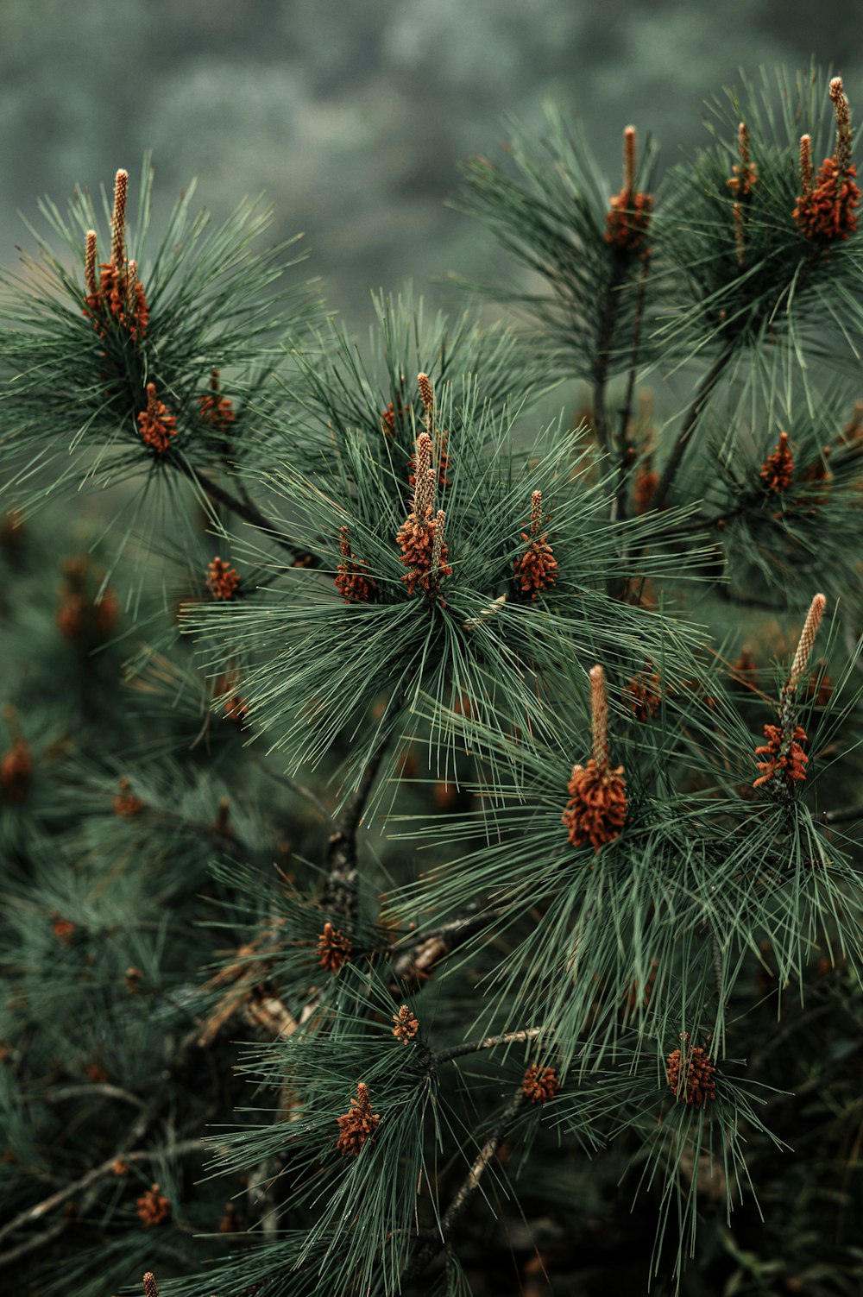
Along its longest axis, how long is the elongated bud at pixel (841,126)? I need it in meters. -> approx. 0.044 metres
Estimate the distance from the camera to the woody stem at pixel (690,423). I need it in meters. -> approx. 0.754 metres
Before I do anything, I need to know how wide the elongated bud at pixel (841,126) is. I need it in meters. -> approx. 0.006 metres
